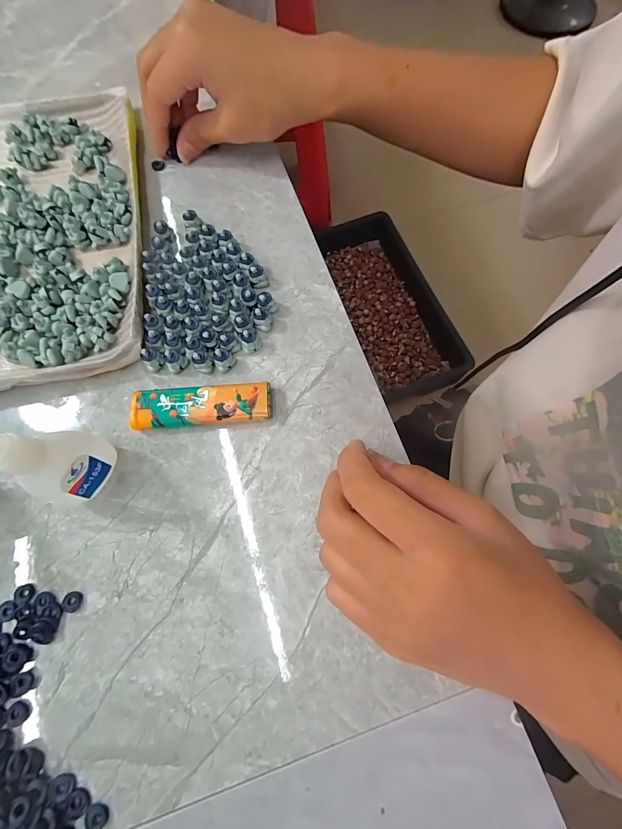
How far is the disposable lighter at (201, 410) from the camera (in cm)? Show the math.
Edge pixels: (129, 411), (271, 400)
Actual size ≈ 8.2 cm
Size in the image = √((271 − 129)² + (411 − 400)²) = 142 px
Focal length ≈ 340 px
Depth = focal length × actual size ÷ size in the image = 340 × 8.2 ÷ 142 = 19.6 cm
